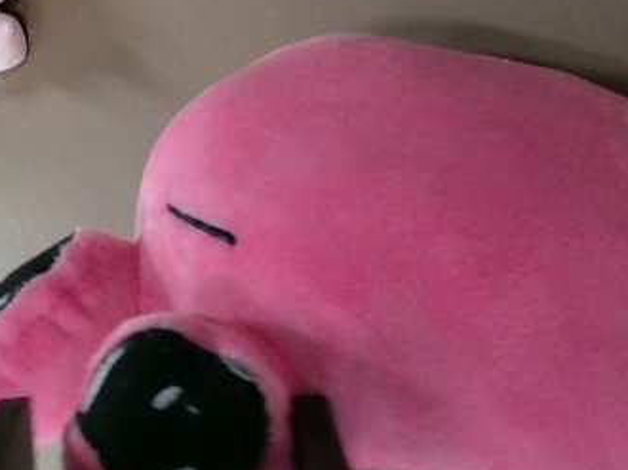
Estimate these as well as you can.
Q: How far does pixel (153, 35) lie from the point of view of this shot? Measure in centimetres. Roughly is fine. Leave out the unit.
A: 38
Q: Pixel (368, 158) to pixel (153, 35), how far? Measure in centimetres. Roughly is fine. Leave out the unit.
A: 25
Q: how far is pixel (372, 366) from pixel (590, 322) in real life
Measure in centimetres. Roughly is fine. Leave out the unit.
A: 4
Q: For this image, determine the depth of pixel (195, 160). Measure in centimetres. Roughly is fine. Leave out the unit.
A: 17
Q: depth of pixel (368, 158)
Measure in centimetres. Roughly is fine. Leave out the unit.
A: 16
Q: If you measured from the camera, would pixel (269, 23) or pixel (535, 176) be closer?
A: pixel (535, 176)
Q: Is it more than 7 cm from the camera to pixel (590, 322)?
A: yes
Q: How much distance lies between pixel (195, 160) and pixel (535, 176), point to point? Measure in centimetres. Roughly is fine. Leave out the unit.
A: 7
